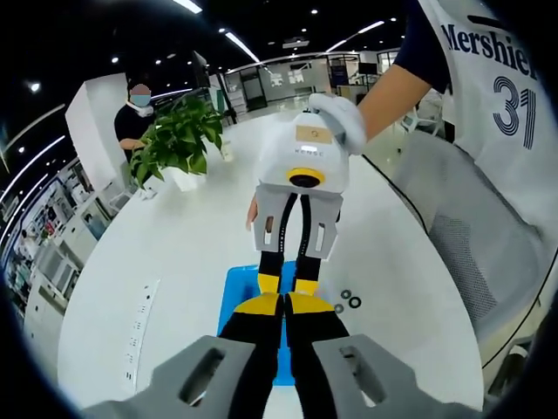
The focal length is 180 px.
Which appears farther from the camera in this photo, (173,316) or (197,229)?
(197,229)

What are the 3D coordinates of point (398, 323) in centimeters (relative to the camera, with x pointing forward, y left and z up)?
(18.1, -16.0, -15.6)

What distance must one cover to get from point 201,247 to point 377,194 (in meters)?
0.430

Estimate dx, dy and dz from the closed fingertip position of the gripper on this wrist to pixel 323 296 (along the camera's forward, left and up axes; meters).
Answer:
(0.133, -0.057, -0.070)

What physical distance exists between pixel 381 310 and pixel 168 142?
0.644 metres

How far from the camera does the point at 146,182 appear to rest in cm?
94.5

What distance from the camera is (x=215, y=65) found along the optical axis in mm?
4035

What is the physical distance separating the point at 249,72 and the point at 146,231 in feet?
20.789

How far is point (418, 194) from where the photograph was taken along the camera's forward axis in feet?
1.104

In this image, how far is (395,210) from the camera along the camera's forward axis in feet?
1.132

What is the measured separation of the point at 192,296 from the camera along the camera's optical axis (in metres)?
0.286

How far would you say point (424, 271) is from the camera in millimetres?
225

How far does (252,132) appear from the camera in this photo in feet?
3.676

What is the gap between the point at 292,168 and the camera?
0.122 meters

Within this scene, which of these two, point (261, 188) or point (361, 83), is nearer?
point (261, 188)

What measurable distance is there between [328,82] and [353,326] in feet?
21.476

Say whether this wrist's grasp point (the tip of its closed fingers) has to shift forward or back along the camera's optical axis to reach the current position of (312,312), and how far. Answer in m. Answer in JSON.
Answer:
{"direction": "back", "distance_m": 0.035}

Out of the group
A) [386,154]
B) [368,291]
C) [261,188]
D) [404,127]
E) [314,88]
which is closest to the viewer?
[261,188]

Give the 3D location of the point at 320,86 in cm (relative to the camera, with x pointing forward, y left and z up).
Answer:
(498.6, -125.2, 404.9)

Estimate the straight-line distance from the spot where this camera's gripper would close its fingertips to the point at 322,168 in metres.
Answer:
0.089

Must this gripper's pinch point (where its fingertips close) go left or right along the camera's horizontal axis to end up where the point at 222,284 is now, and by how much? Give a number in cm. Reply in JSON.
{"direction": "left", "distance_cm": 11.1}

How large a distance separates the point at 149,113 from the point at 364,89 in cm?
508.8

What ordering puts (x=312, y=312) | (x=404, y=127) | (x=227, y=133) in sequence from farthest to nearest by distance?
(x=404, y=127) → (x=227, y=133) → (x=312, y=312)

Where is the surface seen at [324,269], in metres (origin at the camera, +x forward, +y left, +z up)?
(0.286, -0.070, -0.097)

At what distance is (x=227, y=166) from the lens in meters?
0.726

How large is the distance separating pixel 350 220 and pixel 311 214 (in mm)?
216

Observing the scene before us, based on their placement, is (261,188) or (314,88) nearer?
(261,188)
